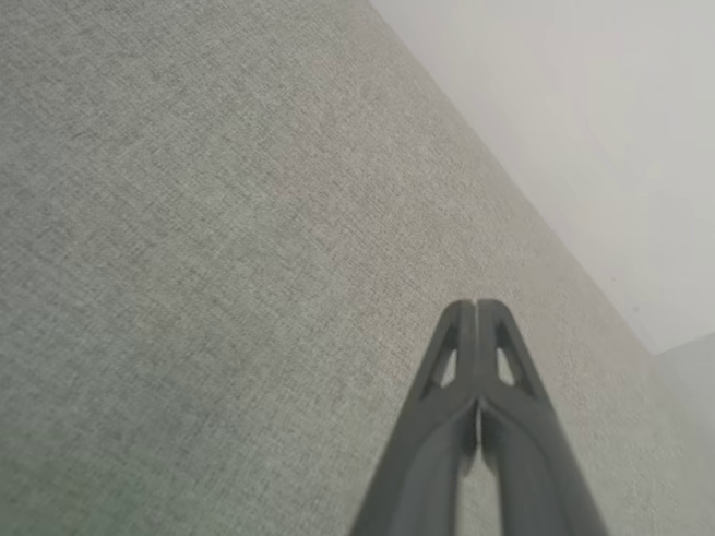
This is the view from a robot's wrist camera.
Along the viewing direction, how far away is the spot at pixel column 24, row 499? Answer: Around 140 mm.
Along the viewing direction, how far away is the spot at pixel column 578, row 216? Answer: Around 642 mm.
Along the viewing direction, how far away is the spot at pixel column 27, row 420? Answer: Around 146 mm.
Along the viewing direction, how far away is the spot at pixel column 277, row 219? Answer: Around 215 mm.
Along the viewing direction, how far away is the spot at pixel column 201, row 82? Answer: Around 221 mm.
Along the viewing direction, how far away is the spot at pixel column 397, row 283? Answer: Around 243 mm.
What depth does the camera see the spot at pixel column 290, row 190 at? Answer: Around 226 mm.
